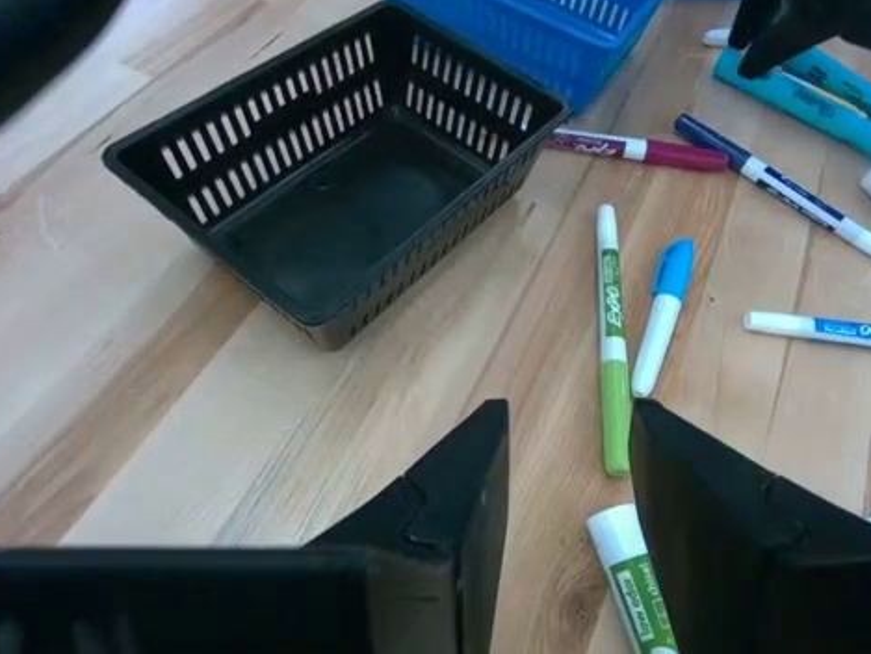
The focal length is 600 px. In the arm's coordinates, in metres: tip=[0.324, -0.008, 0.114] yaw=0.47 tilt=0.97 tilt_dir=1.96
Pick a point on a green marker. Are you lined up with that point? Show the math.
Green marker: at (611, 339)
Spot straight below the gripper: (511, 584)
Gap right in the picture ≈ 0.042 m
Gap up in the picture ≈ 0.095 m
Picture right, in the arm's axes = (cos(yaw), sin(yaw)) = (cos(0.47), sin(0.47)) = (0.892, 0.453)
Picture up, in the arm's axes = (-sin(yaw), cos(yaw)) = (-0.453, 0.892)
Move = gap right × picture right + gap up × picture up = 0.042 × (0.892, 0.453) + 0.095 × (-0.453, 0.892) = (-0.006, 0.104) m
Target = tip + move = (0.324, -0.008) + (-0.006, 0.104) = (0.318, 0.096) m
Length of the move = √((-0.006)² + 0.104²) = 0.104 m
Lined up (within 0.02 m)? 0.104 ≥ 0.02, so no
